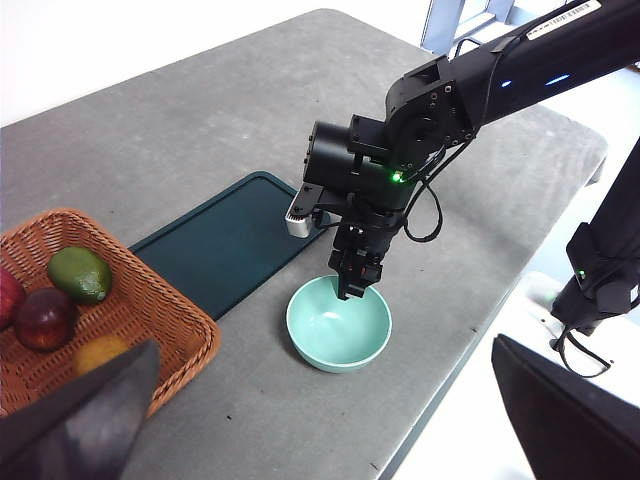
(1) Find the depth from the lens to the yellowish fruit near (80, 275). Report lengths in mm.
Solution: 507
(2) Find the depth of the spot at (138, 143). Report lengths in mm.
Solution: 763
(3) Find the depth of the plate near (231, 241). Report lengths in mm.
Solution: 642
